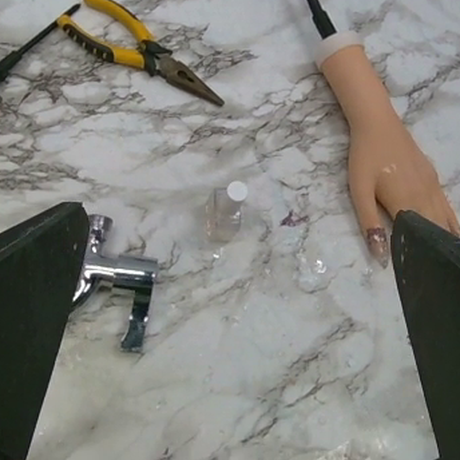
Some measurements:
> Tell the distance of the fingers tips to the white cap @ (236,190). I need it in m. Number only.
0.222
